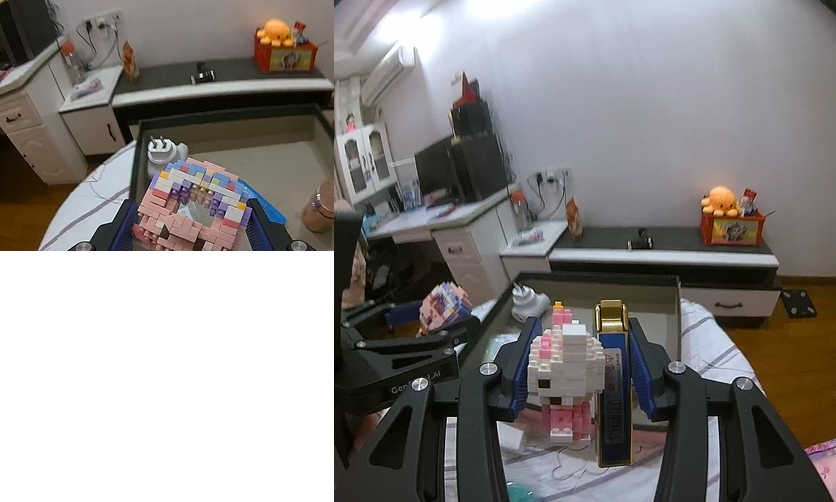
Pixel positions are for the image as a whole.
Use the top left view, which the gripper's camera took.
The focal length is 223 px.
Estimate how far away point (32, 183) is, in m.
1.237
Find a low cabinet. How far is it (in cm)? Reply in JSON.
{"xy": [223, 88], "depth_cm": 101.4}
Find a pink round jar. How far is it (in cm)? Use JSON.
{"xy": [325, 205], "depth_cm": 19.4}
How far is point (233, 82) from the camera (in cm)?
104.7
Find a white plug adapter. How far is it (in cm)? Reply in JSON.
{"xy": [163, 152], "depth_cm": 26.9}
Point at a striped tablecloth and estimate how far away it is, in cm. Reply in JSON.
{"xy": [78, 218], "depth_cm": 27.3}
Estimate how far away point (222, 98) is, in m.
1.030
